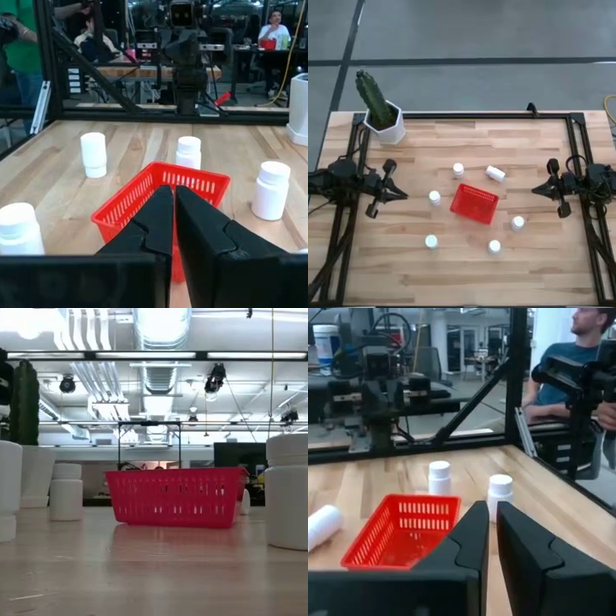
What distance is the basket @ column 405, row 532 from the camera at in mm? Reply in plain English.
Maybe 413 millimetres.
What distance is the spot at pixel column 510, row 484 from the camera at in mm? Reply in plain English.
Maybe 435 millimetres.
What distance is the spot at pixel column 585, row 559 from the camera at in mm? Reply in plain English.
Maybe 62 millimetres.
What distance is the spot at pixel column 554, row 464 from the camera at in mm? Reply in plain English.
Maybe 898 millimetres.
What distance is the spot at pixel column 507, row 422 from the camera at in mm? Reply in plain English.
Maybe 807 millimetres.
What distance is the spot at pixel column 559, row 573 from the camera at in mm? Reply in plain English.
Maybe 54 millimetres.
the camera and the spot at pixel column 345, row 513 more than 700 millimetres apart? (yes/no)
no
